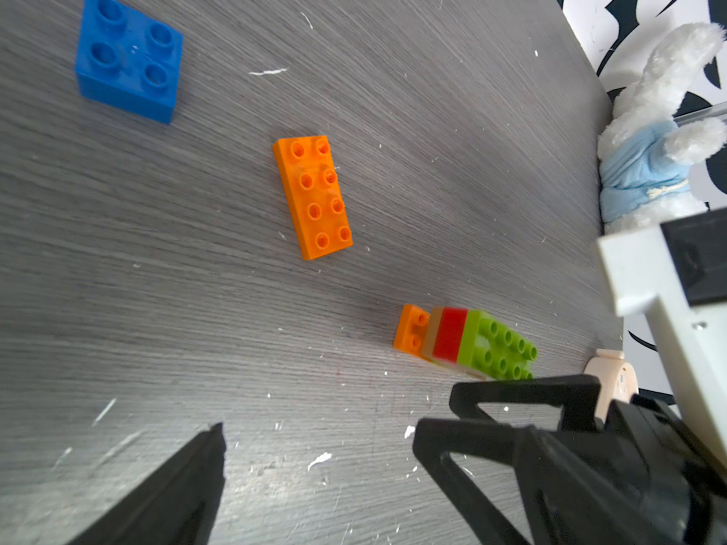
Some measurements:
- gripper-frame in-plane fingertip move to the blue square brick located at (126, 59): 9.3 cm to the left; 10.2 cm up
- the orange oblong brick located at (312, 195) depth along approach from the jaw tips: 11.8 cm
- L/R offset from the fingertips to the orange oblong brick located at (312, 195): 3.0 cm to the left
